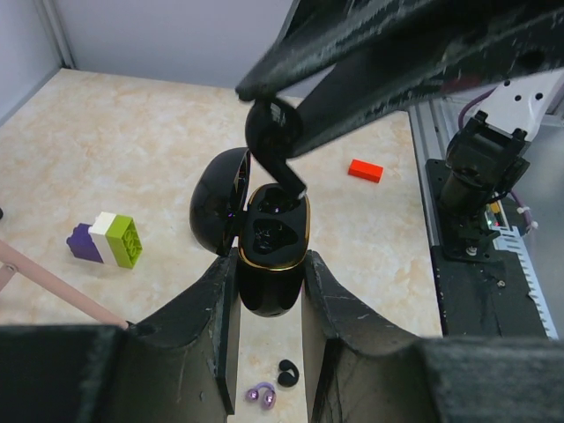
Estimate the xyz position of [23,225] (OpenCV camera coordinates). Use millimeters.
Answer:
(-348, 18, 496)

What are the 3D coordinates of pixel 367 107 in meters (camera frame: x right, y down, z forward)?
(0.025, -0.031, 0.112)

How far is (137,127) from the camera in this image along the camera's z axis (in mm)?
652

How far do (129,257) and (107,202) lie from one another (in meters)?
0.12

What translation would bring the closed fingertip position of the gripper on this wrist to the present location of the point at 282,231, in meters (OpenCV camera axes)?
(0.005, -0.013, -0.023)

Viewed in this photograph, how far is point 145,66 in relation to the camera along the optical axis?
801 mm

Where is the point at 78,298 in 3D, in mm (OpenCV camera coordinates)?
(-187, 80, 342)

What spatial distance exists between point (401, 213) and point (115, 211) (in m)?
0.41

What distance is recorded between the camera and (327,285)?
0.342 ft

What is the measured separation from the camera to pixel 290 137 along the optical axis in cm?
11.1

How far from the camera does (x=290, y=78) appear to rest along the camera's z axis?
10.3 cm

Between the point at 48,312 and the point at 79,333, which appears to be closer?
the point at 79,333

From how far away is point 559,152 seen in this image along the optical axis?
2.232 feet

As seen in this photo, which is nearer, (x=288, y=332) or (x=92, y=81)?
(x=288, y=332)

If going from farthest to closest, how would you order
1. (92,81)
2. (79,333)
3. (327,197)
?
1. (92,81)
2. (327,197)
3. (79,333)

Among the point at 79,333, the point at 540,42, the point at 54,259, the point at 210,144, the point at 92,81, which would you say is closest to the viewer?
the point at 79,333

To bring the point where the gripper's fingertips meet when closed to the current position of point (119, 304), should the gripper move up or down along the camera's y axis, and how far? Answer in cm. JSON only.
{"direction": "down", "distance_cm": 8.8}

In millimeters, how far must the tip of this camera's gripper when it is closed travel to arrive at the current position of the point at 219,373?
69

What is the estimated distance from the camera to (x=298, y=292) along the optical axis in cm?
12.5

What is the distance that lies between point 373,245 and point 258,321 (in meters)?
0.19

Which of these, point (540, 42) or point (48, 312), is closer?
point (540, 42)

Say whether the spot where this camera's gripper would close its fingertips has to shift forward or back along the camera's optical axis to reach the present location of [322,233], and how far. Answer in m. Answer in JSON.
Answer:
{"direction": "forward", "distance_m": 0.378}

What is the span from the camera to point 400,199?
580 mm

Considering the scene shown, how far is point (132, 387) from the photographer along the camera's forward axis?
0.04 m

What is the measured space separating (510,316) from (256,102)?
1.548ft

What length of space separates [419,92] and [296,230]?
57 millimetres

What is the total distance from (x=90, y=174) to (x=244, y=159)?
1.700 ft
